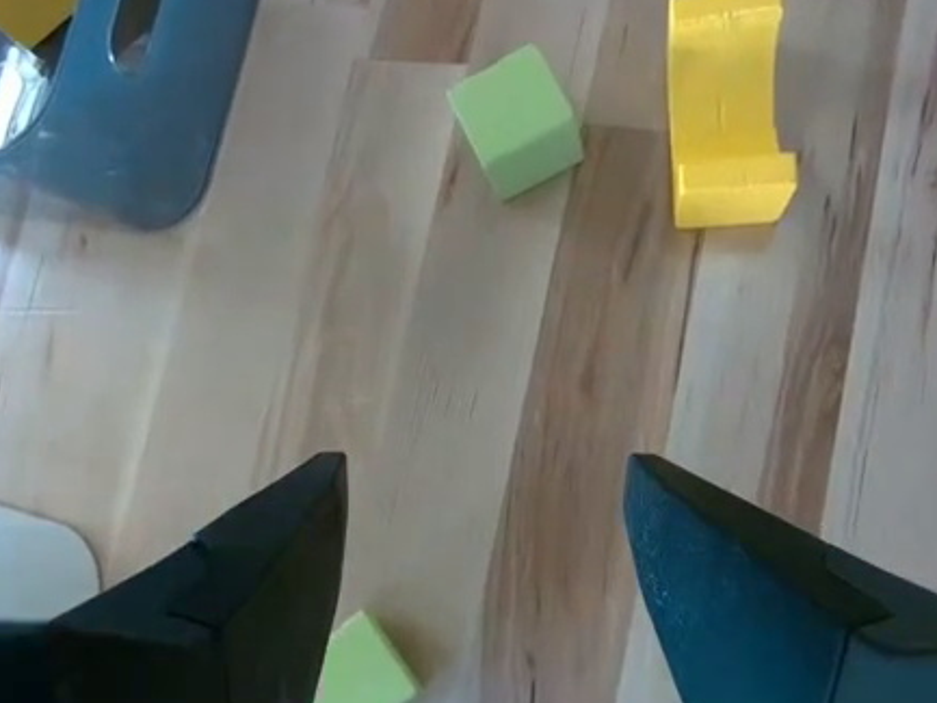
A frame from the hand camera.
The arm must reach the green cube located at (513, 120), starting from the yellow arched block located at (728, 104); which direction across the image is that, right or left?
left

To move the green cube located at (513, 120) onto the spot of the yellow arched block located at (728, 104) by the shortest path, which way does it go in the image, left or right?
right

